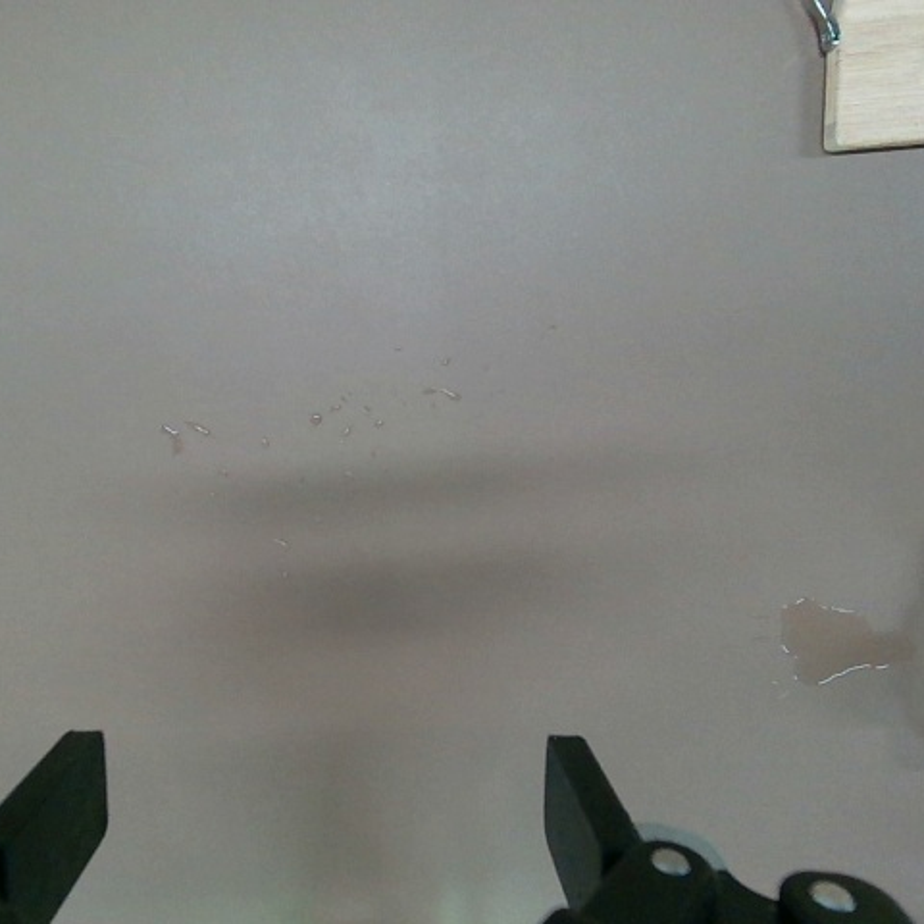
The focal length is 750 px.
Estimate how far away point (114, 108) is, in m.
0.50
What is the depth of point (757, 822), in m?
0.59
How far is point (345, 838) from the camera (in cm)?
60.9
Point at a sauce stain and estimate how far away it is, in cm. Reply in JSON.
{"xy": [828, 643], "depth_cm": 55.7}
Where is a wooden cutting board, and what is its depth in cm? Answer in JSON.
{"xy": [905, 81], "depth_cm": 47.0}
